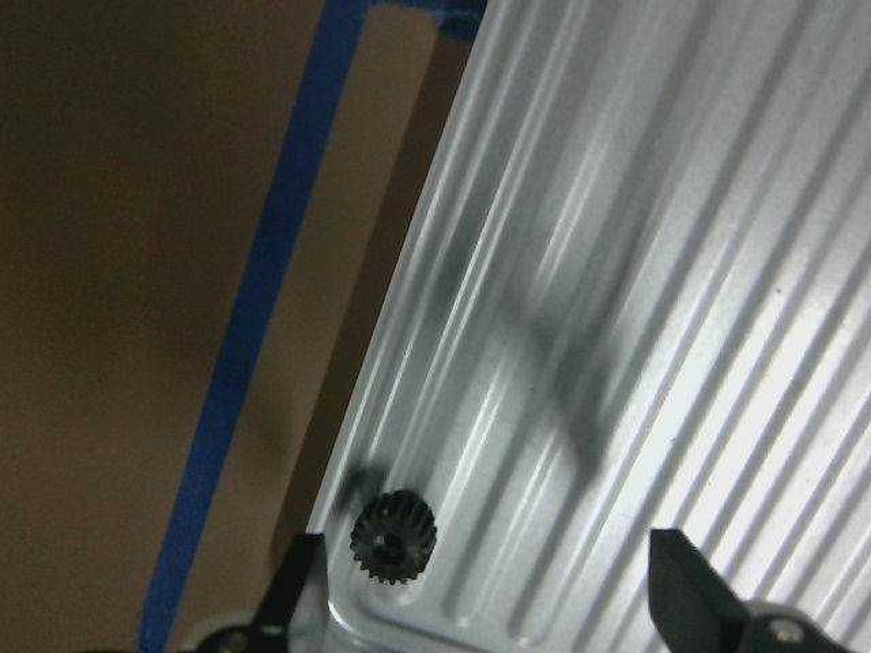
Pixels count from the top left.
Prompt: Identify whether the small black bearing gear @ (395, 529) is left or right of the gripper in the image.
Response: Left, judging by the image.

